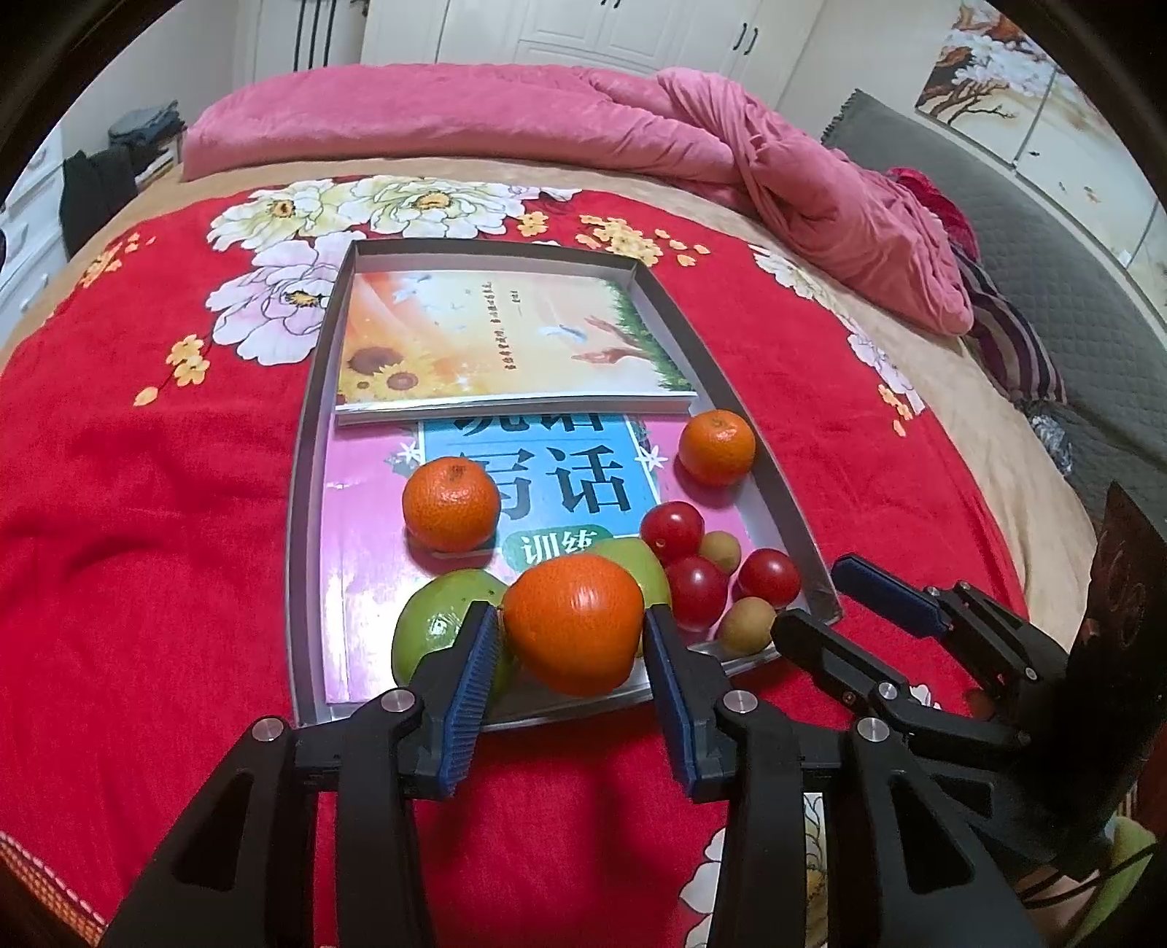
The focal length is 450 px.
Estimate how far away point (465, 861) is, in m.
0.12
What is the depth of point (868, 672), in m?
0.11
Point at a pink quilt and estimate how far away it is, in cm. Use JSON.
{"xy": [691, 130], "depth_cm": 55.9}
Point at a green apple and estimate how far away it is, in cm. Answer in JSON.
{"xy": [435, 610], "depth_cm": 12.9}
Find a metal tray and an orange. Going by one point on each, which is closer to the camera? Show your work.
Metal tray: pixel (767, 508), depth ≈ 22.8 cm
Orange: pixel (451, 504), depth ≈ 16.4 cm
Compare the depths: 16.4 < 22.8
Closer: orange
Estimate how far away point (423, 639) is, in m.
0.12
